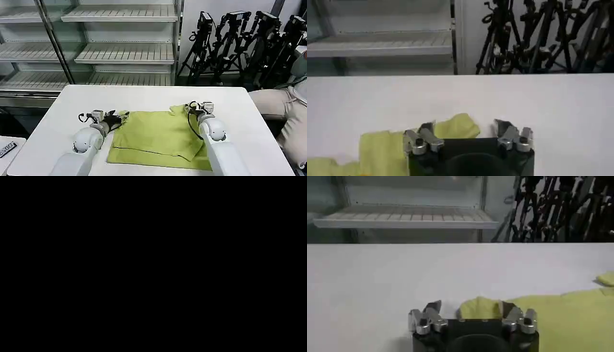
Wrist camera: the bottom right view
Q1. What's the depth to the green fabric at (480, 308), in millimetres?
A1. Its depth is about 218 mm.

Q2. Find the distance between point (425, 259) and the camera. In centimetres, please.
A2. About 33 cm.

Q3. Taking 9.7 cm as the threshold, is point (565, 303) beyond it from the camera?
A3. yes

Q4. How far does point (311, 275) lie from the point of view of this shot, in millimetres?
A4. Estimated at 263 mm.

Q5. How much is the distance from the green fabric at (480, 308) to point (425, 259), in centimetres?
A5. ~17 cm

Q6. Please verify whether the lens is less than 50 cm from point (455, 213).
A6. no

